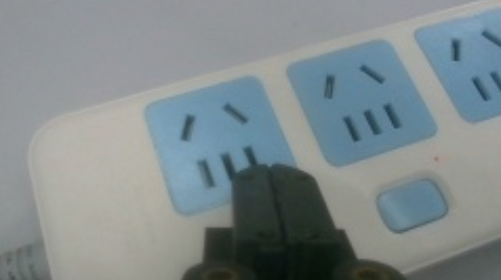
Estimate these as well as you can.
1. Does the left half of the photo contain more or less of the power strip than the right half?
Less.
2. To retreat from the power strip, should a gripper at the image's centre head right or left in the picture?
Left.
3. Would the blue switch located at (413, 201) have to move leftward in the picture to reach its centre?
Yes.
4. In a 1x2 grid whose cells are indexed by decreasing x, which cell contains the blue switch, column 1 or column 0?
Column 0.
